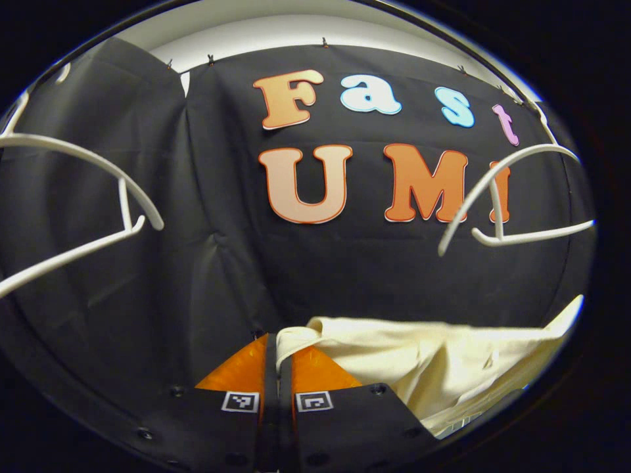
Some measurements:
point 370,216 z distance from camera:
28.9in
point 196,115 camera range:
25.5in
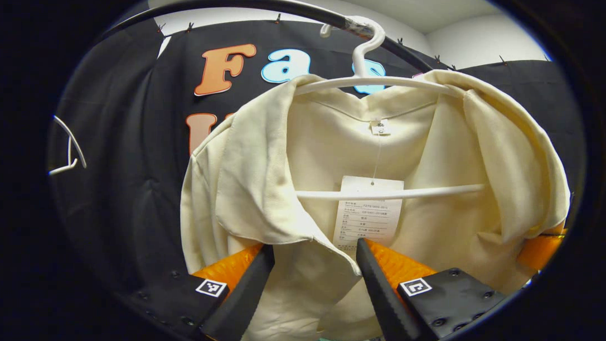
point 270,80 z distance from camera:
27.5in
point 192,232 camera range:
6.0in
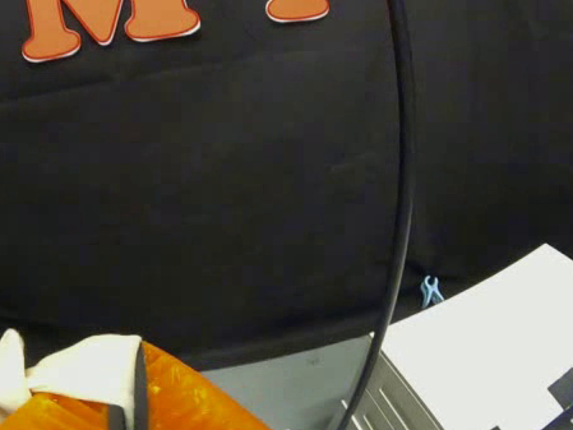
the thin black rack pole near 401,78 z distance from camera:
15.3in
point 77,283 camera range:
37.5in
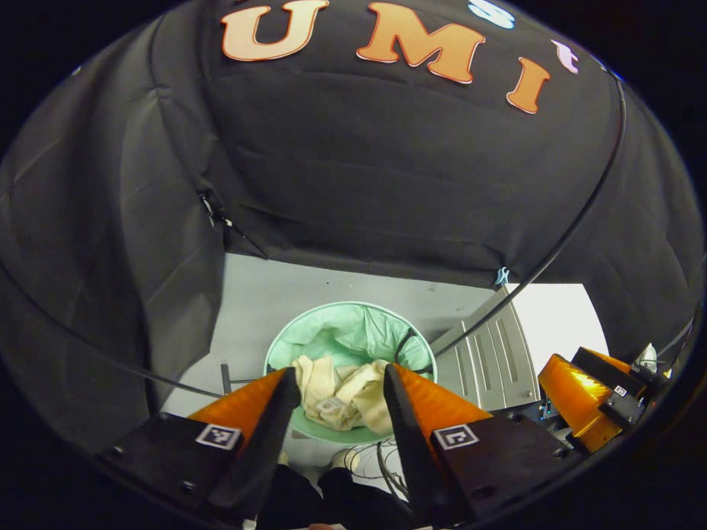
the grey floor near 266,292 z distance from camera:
46.4in
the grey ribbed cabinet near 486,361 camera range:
23.8in
